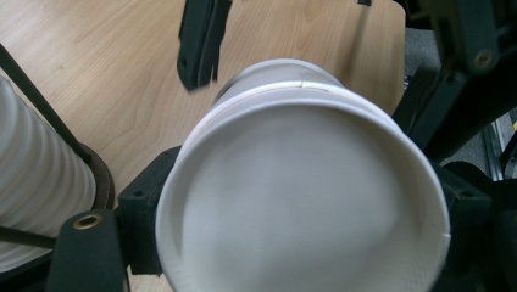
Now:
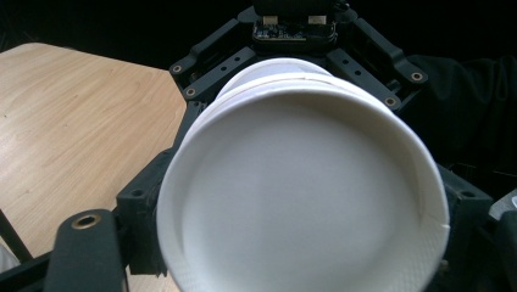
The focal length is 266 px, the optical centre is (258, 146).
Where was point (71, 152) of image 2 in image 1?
[101, 30]
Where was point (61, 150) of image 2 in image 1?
[91, 26]
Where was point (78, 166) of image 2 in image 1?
[110, 45]
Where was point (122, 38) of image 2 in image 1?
out of view
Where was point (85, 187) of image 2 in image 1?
[118, 69]
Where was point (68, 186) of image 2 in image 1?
[101, 66]
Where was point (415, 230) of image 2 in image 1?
moved
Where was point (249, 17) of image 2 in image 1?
out of view
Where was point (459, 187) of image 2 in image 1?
on the gripper
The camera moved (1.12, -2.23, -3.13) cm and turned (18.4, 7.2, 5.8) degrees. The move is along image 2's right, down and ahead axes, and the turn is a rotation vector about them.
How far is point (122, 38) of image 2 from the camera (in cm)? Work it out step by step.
In image 1: out of view, so can't triangulate
Depth by eye ≈ 108.9 cm
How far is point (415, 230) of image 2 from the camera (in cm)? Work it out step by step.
In image 1: it moved, so can't triangulate
Depth by eye ≈ 7.2 cm
